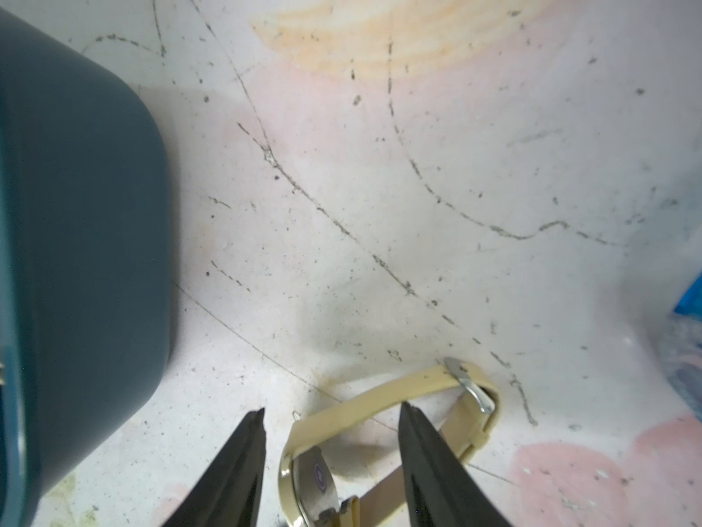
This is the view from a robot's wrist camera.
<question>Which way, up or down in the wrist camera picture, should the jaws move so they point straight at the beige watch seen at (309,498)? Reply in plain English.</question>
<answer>Go down.</answer>
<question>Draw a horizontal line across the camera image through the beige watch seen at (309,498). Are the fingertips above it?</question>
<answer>Yes.</answer>
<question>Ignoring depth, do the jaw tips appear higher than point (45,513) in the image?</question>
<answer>Yes.</answer>
